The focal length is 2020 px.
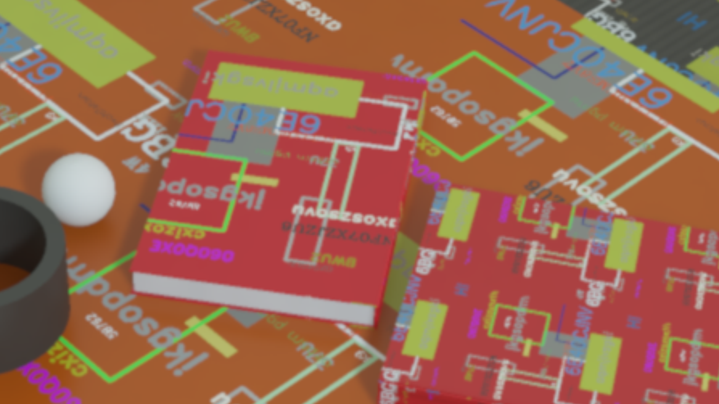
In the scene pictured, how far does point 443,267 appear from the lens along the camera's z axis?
42.66 inches

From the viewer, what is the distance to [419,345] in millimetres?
1040

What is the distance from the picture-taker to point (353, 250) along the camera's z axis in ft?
3.595

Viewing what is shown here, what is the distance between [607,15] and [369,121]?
4.088 ft

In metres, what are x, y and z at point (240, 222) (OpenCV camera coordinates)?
(-0.065, 0.011, 1.108)

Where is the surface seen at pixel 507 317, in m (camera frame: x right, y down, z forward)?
(0.077, 0.061, 1.057)

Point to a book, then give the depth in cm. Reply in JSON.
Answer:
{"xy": [615, 327], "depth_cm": 105.5}

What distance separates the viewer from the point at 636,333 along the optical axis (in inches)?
41.43

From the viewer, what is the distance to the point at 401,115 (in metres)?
1.183

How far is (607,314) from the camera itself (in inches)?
41.82

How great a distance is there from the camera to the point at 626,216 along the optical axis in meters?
1.120

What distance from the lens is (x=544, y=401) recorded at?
1.014 metres
